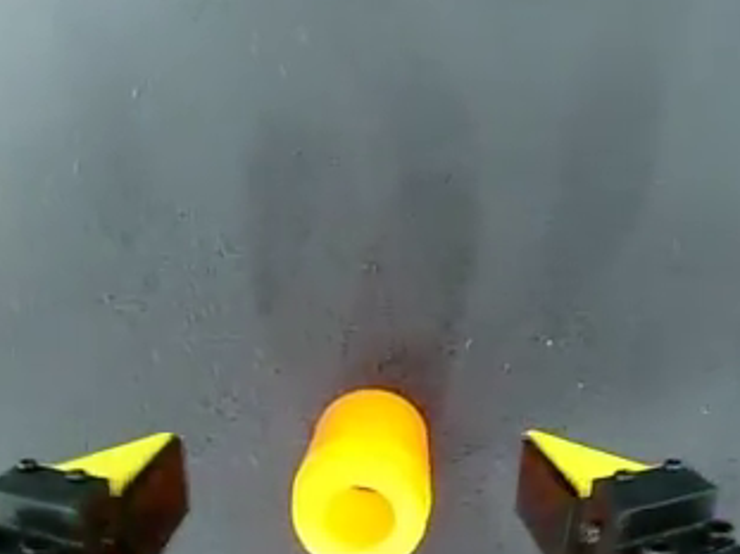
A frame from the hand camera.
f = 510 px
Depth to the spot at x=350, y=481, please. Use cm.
around 8.9 cm
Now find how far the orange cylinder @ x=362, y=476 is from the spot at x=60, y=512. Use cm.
around 5.4 cm
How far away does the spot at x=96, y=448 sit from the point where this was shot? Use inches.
around 5.7 in
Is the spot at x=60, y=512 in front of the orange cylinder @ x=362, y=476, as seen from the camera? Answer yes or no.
yes
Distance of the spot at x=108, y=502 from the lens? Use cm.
around 7.2 cm
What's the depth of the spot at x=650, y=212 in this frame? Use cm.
around 13.8 cm
